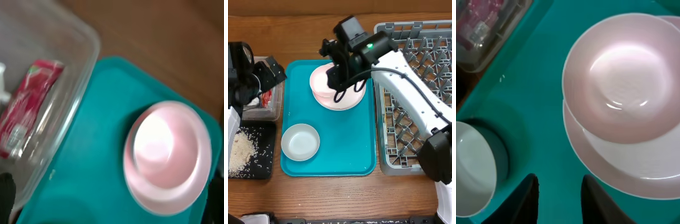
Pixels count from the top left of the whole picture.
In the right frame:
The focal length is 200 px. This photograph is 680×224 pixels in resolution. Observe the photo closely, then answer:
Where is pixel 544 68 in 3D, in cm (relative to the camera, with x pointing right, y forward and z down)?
(-3.1, 26.2, -5.6)

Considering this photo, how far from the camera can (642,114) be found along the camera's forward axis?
22.8 centimetres

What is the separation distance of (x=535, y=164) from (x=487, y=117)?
97 millimetres

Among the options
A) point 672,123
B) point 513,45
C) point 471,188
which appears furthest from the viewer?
point 471,188

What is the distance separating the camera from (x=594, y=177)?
249mm

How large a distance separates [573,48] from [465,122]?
0.201m

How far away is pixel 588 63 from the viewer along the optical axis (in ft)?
0.731

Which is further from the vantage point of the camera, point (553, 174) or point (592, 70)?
point (553, 174)

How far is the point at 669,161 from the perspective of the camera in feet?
0.732

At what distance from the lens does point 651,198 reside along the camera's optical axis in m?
0.213

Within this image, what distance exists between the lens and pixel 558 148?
0.261 metres

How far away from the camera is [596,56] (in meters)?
0.224

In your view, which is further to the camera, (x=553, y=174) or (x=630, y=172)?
(x=553, y=174)

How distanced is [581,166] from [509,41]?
0.185 m

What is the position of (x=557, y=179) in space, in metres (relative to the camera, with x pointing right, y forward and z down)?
(-0.014, 0.262, 0.087)

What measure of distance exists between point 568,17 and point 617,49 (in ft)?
0.255

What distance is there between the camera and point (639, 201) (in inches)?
9.34

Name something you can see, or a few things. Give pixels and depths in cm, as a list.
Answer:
- larger pale bowl (629, 75): 22.9 cm
